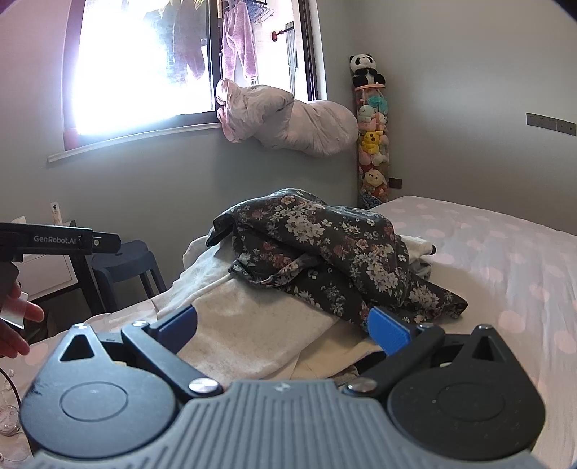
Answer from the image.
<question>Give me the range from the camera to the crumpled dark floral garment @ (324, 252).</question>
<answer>1.2 feet.</answer>
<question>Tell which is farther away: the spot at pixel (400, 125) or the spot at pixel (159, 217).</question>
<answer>The spot at pixel (400, 125).</answer>
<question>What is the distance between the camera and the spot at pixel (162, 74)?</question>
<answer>3.8 feet.</answer>
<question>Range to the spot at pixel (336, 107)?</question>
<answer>5.7 feet.</answer>
